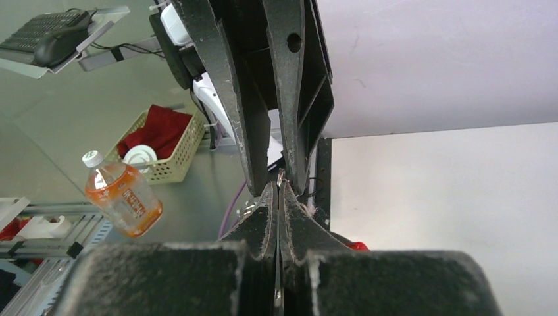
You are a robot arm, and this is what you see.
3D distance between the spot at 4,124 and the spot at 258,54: 165.7 cm.
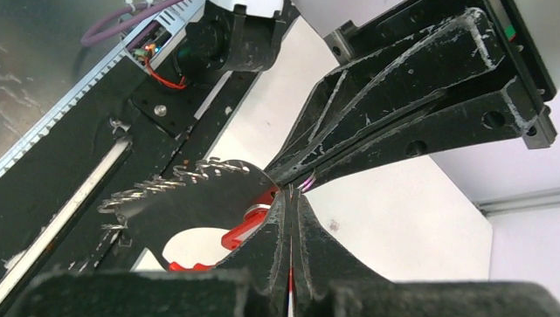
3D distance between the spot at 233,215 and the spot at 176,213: 3.9 cm.
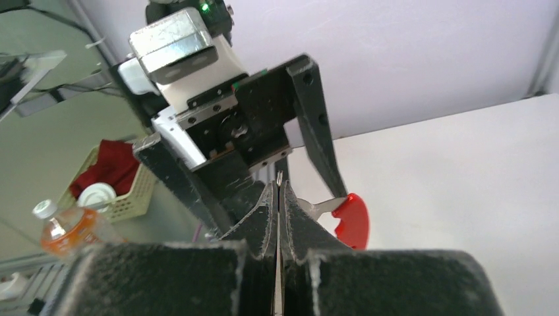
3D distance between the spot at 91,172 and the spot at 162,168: 72.5 cm.
